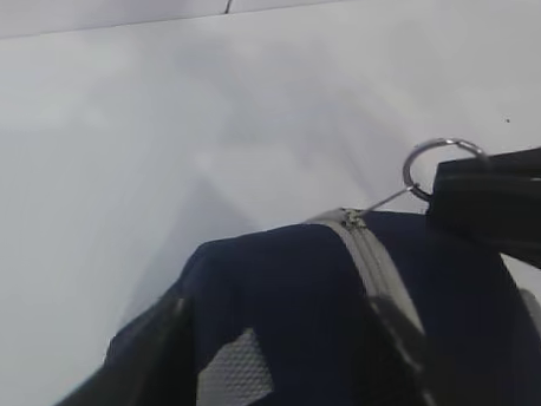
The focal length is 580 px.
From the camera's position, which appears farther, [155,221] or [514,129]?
[514,129]

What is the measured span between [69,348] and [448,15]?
1.653ft

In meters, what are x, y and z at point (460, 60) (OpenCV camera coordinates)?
(0.195, -0.147, 0.599)

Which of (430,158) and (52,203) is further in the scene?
(430,158)

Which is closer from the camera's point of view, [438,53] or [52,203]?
[52,203]

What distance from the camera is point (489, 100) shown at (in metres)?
0.584

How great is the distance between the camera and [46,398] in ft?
1.165

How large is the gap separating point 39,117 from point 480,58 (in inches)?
17.27

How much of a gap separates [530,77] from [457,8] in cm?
10.8

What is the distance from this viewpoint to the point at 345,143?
1.668ft

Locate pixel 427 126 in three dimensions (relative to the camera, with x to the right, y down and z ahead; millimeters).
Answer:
(147, -72, 544)

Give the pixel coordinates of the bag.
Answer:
(291, 310)

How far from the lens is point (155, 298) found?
40.1cm

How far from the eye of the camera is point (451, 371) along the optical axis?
9.0cm

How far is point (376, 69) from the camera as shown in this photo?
56.0cm

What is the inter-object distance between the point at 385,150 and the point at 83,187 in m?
0.259

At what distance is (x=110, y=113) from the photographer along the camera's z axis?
456mm

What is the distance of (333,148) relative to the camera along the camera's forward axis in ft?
1.649
